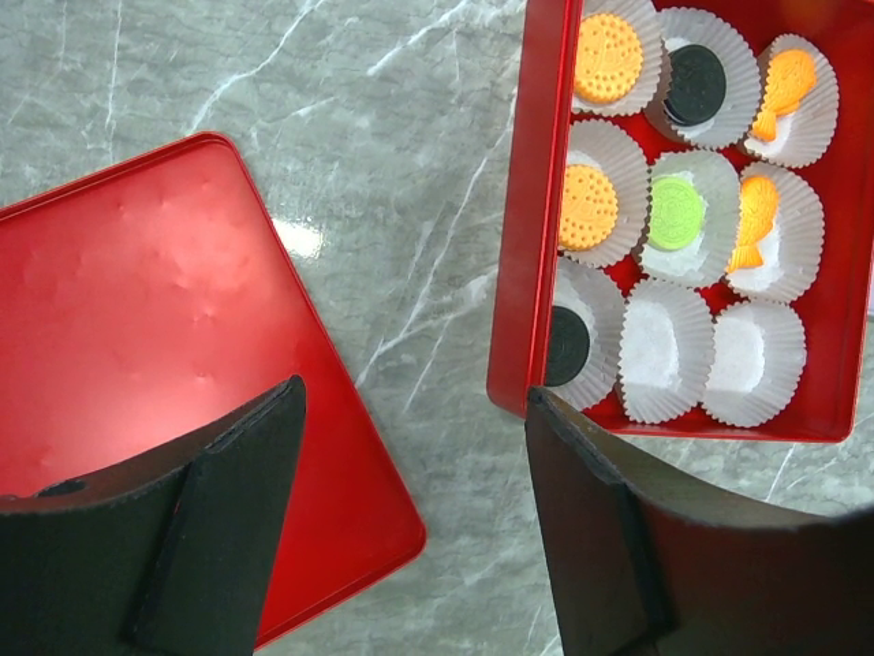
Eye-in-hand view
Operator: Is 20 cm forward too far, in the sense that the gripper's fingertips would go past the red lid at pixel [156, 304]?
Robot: yep
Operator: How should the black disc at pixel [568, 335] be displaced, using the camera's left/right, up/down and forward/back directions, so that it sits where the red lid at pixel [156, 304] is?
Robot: left: 21.4 cm, up: 1.6 cm, back: 4.0 cm
